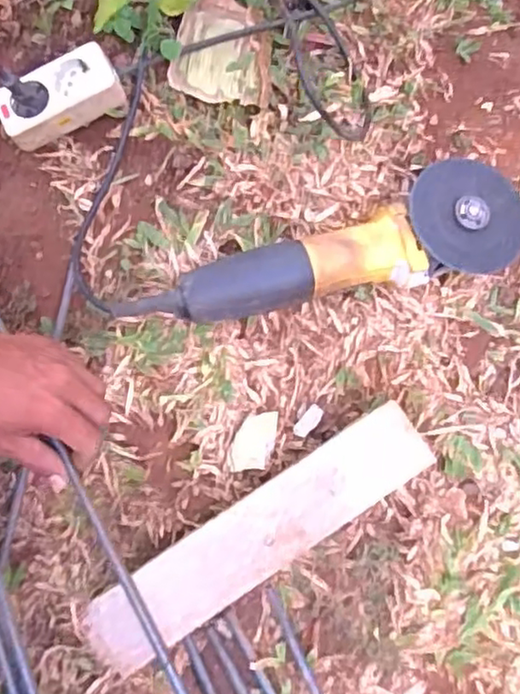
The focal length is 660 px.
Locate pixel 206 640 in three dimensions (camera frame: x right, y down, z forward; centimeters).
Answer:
(-4.3, 21.8, 54.1)

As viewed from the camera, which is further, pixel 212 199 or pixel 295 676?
pixel 212 199

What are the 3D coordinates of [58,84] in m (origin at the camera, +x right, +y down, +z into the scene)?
(-0.192, -0.251, 0.590)

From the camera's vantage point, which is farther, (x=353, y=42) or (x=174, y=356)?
(x=353, y=42)

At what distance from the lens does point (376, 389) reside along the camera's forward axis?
0.60 meters

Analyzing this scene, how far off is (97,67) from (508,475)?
511 mm

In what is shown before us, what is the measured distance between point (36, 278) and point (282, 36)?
0.34m

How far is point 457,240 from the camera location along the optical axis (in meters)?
0.55

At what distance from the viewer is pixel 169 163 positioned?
606 mm

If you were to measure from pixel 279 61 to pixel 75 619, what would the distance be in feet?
1.72

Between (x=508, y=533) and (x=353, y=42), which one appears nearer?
(x=508, y=533)

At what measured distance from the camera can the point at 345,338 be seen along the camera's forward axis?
59.6 centimetres

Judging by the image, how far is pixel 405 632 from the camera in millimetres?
541

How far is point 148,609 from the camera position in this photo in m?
0.50

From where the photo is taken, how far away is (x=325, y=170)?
2.065 feet

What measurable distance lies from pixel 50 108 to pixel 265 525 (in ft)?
1.34

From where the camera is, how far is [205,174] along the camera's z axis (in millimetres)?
608

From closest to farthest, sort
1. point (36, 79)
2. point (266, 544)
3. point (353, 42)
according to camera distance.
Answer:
point (266, 544)
point (36, 79)
point (353, 42)

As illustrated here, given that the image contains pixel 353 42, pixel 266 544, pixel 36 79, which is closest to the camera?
pixel 266 544

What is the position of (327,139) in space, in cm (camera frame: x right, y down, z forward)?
(6.5, -20.7, 63.1)

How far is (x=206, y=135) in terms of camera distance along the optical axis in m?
0.61

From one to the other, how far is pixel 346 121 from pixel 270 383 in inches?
10.64

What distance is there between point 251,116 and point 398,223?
18.0 centimetres
